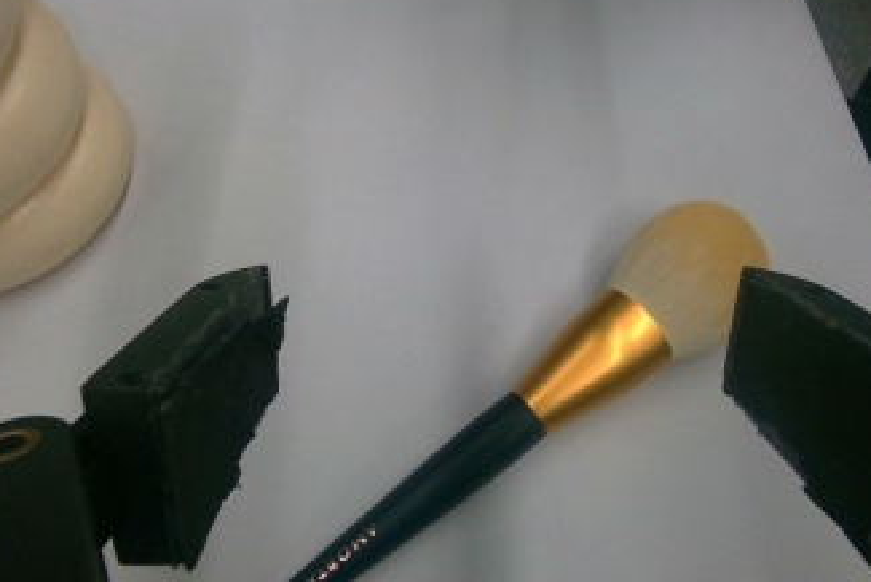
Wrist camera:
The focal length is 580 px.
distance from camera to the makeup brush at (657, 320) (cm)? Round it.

18

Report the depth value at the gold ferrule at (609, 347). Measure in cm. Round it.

18

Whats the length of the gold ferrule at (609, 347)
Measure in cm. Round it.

4

